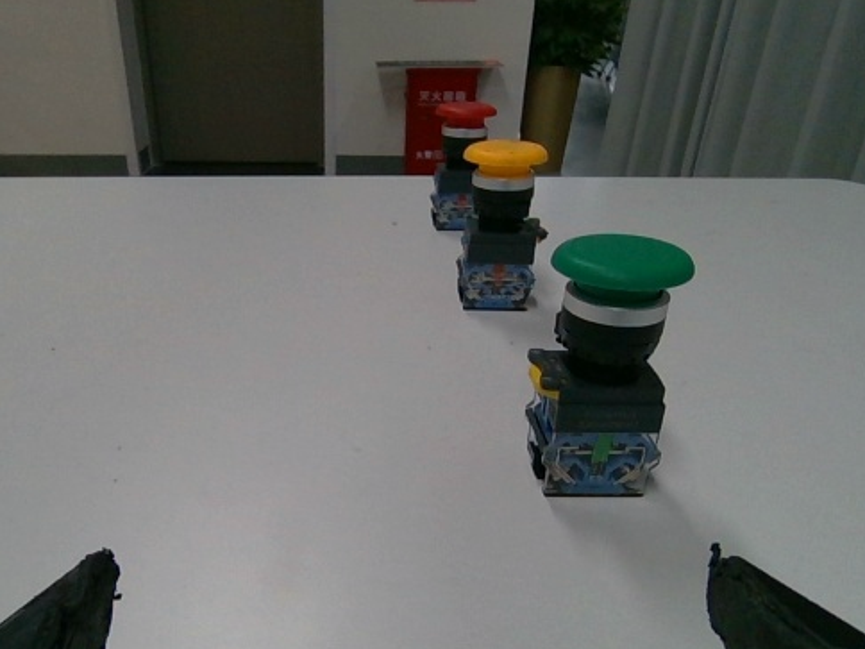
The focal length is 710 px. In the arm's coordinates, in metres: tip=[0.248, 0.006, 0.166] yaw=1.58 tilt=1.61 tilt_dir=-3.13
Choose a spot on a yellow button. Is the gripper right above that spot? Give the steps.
Yellow button: at (503, 226)
Where the gripper would land: below the picture
Offset right in the picture ≈ 0.068 m
Offset up in the picture ≈ 0.264 m
Picture right, in the arm's axes = (cos(yaw), sin(yaw)) = (cos(1.58), sin(1.58)) = (-0.009, 1.000)
Picture up, in the arm's axes = (-sin(yaw), cos(yaw)) = (-1.000, -0.009)
Move = offset right × picture right + offset up × picture up = 0.068 × (-0.009, 1.000) + 0.264 × (-1.000, -0.009) = (-0.265, 0.066) m
Target = tip + move = (0.248, 0.006) + (-0.265, 0.066) = (-0.017, 0.072) m
Length of the move = √((-0.265)² + 0.066²) = 0.273 m
Lined up (within 0.02 m)? 0.273 ≥ 0.02, so no
